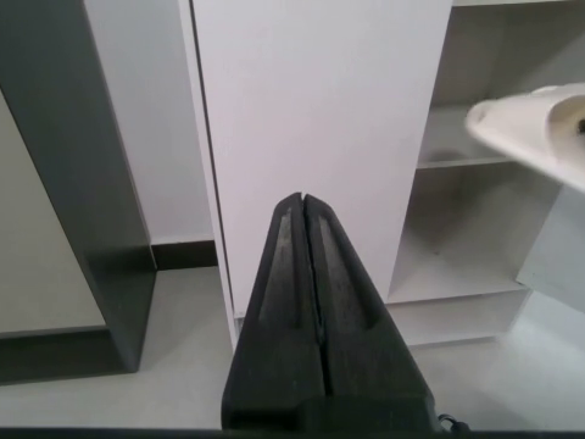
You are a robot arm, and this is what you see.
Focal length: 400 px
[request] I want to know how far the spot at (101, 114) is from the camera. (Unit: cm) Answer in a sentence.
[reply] I'd say 76.2 centimetres.
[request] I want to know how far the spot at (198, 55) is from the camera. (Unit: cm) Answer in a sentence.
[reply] I'd say 47.1 centimetres.
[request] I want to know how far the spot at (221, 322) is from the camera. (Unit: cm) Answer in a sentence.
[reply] I'd say 92.3 centimetres.
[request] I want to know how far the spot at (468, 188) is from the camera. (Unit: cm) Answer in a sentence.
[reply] I'd say 95.8 centimetres.
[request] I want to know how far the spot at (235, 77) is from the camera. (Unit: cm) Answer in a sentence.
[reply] I'd say 48.9 centimetres.
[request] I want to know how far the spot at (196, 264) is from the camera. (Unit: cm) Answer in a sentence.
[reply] I'd say 107.2 centimetres.
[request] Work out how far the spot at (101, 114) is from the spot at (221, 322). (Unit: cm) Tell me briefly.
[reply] Roughly 51.7 centimetres.
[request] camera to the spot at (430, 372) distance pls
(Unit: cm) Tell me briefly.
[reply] Roughly 83.4 centimetres.
